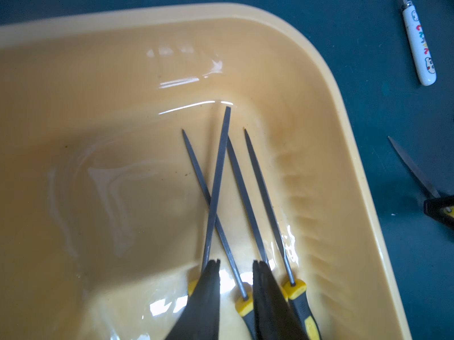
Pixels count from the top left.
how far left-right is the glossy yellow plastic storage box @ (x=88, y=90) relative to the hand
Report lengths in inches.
Probably 2.9 inches left.
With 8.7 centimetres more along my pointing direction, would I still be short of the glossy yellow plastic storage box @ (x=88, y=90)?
No.
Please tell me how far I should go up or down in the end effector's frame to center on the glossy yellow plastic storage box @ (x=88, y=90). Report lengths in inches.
Shift 3.0 inches up.
